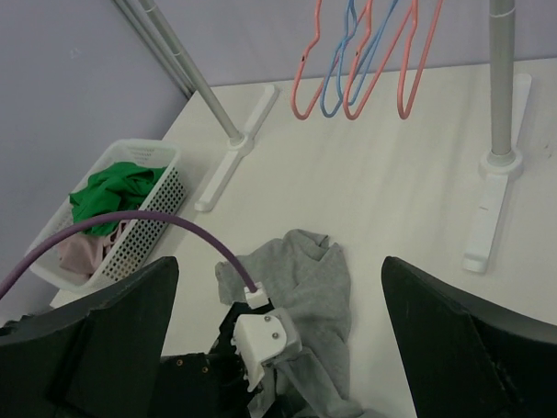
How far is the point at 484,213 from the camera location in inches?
19.52

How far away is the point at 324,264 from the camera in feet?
1.811

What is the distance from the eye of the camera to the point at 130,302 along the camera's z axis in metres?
0.103

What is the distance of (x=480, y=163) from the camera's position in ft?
1.787

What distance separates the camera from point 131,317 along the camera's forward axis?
104mm

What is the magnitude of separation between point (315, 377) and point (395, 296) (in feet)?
1.192

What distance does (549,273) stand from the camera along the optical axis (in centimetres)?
43.9

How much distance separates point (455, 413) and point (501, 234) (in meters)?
0.482

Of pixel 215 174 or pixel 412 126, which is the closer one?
pixel 412 126

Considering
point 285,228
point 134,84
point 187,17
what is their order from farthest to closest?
point 134,84 > point 187,17 > point 285,228

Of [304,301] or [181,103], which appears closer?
[304,301]

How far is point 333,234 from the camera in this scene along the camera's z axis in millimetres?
602

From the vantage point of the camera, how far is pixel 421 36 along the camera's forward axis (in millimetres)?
688

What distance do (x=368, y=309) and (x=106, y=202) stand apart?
1.676ft

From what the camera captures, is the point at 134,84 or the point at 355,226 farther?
the point at 134,84

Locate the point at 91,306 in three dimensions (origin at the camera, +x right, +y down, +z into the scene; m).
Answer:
(-0.048, 0.025, 0.091)

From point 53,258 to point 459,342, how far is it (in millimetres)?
869

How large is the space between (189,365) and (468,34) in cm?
71.0

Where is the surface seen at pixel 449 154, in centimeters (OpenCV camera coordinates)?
(28.5, -9.1, 59.7)

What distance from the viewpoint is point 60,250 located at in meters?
0.754

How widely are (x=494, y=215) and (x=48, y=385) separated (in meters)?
0.543

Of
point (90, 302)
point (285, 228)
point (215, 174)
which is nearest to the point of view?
point (90, 302)

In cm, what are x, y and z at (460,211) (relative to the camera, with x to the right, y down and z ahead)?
(27.2, 0.4, 53.3)
